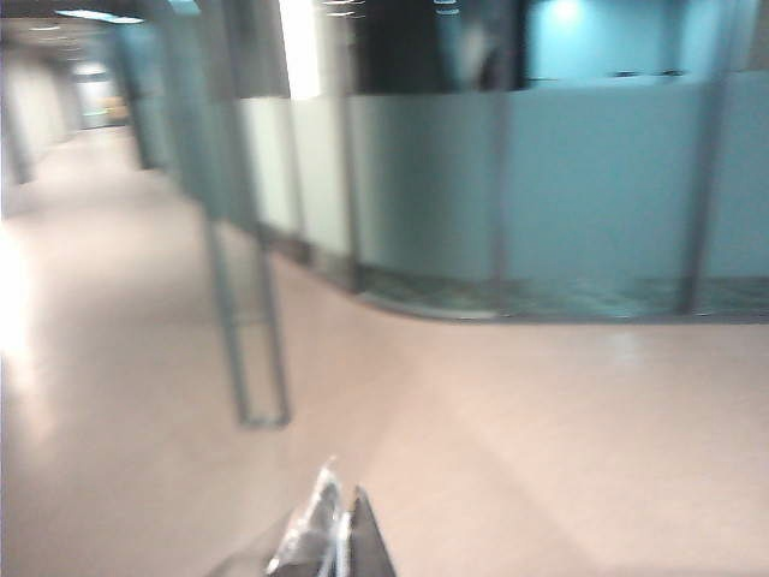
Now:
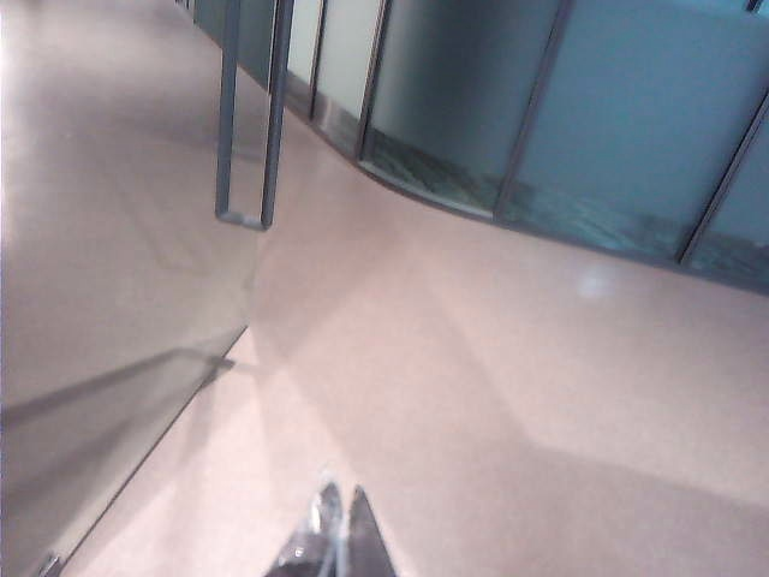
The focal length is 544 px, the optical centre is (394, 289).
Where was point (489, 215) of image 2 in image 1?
[492, 315]
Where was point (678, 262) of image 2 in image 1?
[686, 313]
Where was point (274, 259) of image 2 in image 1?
[300, 424]
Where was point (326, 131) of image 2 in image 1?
[320, 272]
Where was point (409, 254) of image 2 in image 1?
[425, 380]
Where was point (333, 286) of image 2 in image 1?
[361, 438]
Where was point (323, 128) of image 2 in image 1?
[318, 269]
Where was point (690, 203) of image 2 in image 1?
[677, 257]
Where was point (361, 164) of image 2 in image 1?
[360, 296]
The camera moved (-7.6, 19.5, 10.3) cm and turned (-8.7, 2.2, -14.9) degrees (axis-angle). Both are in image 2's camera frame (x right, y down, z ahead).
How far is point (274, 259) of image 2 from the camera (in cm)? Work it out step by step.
In image 1: (300, 424)
Lens distortion: small
With the camera's turn undone = (300, 424) rotated by (8.7, -2.2, 14.9) degrees = (260, 310)
Parallax in y = 310 − 259 = 51 px
Pixels from centre = 310 − 289 = 21 px
Depth = (focal length × move down − pixels from centre × move ahead) / parallax = (544 × 19.5 − 21 × 10.3) / 51 = (10608 − 216.3) / 51 = 10391.7 / 51 = 203.8 cm
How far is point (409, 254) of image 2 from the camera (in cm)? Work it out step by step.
In image 1: (425, 380)
Lens distortion: small
With the camera's turn undone = (425, 380) rotated by (8.7, -2.2, 14.9) degrees = (391, 300)
Parallax in y = 300 − 254 = 46 px
Pixels from centre = 300 − 289 = 11 px
Depth = (focal length × move down − pixels from centre × move ahead) / parallax = (544 × 19.5 − 11 × 10.3) / 46 = (10608 − 113.3) / 46 = 10494.7 / 46 = 228.1 cm
